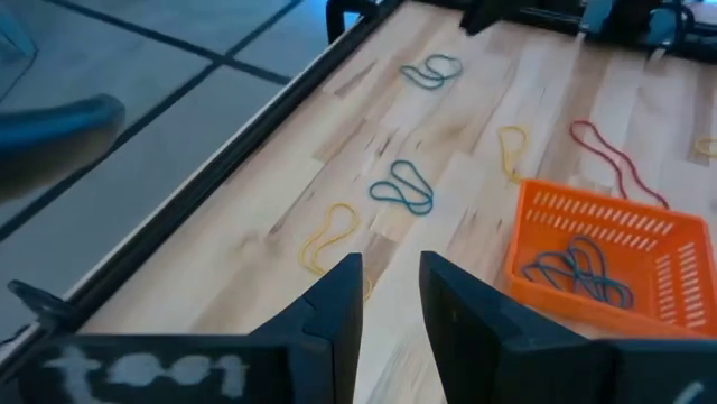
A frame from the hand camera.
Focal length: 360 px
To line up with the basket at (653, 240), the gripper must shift right.
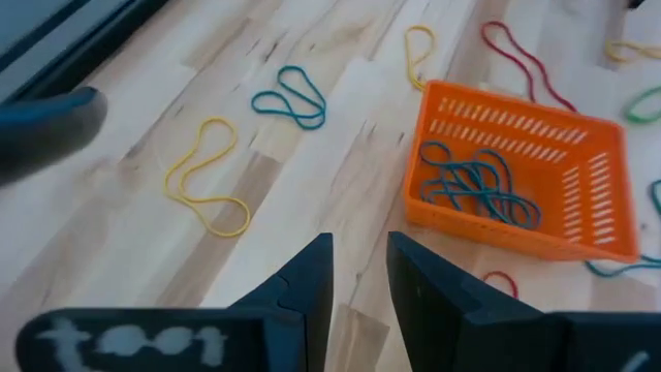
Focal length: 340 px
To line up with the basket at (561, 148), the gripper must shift right.
